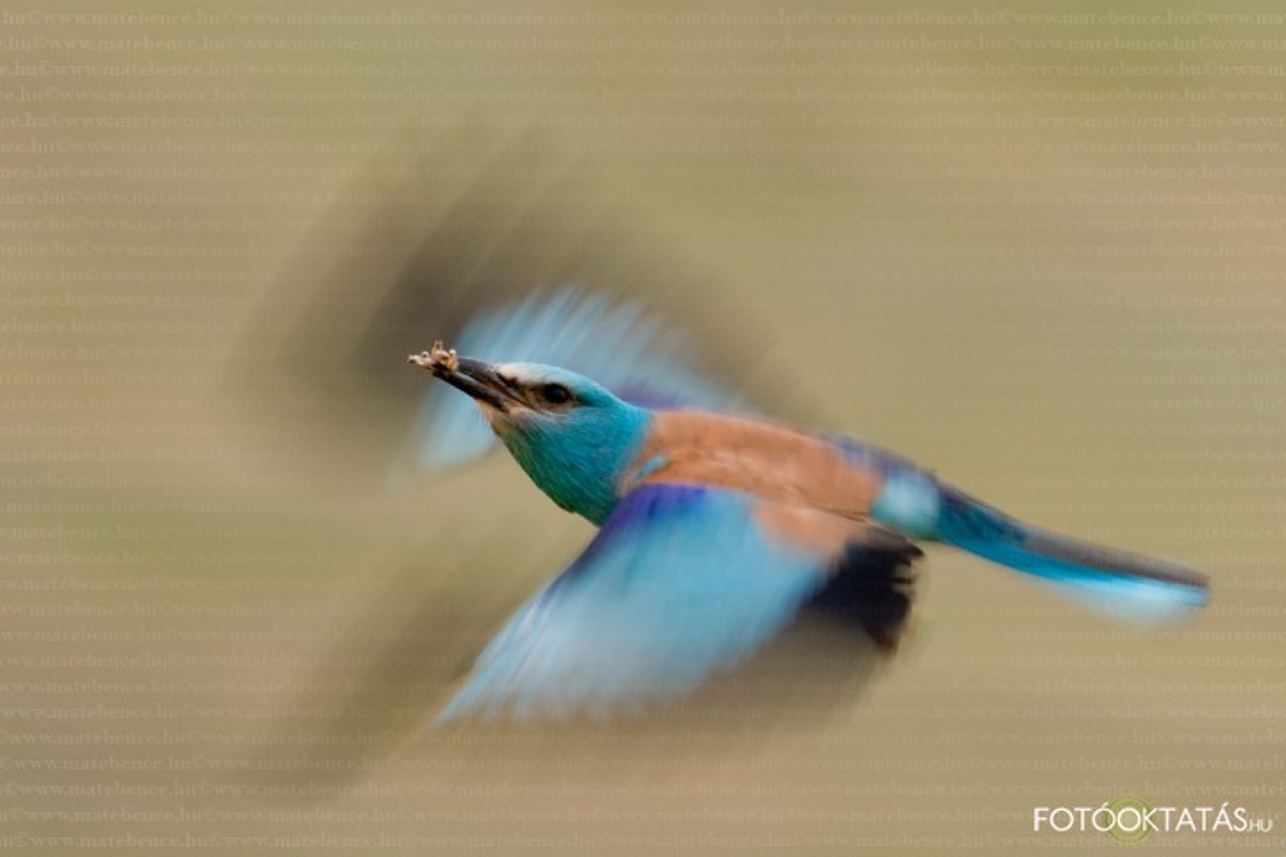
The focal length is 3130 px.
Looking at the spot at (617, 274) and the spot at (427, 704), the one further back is the spot at (617, 274).
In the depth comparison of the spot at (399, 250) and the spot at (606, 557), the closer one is the spot at (606, 557).
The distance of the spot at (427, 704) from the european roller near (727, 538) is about 5.7 in.
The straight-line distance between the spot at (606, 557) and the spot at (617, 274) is 8.8 in.
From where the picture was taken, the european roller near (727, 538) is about 45.2 in away.
